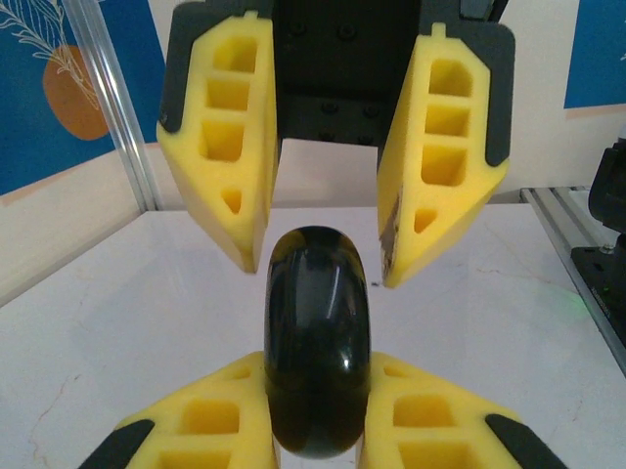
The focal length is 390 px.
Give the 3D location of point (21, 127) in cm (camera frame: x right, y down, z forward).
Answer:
(-44.6, -16.2, 58.0)

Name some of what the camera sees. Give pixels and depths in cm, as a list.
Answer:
- glossy black charging case (318, 342): 6.5 cm

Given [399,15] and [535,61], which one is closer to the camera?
[399,15]

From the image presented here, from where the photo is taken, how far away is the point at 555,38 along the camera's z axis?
0.527 metres

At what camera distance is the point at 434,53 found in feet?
0.321

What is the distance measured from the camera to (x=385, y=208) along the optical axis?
0.111 m

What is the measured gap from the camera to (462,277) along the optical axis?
1.418 ft

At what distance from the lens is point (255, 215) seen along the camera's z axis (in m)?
0.091

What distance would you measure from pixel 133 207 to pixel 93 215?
102 mm

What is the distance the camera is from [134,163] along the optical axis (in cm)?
77.9

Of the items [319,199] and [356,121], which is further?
[319,199]

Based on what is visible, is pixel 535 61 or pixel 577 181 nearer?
pixel 535 61

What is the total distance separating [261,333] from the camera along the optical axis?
15.58 inches

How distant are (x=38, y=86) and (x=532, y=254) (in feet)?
2.498

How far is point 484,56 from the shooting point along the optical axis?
0.098 metres

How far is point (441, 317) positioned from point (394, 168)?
31.1cm

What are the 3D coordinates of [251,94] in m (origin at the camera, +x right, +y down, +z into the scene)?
(-0.015, -0.035, 0.095)

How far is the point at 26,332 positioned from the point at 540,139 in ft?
2.472
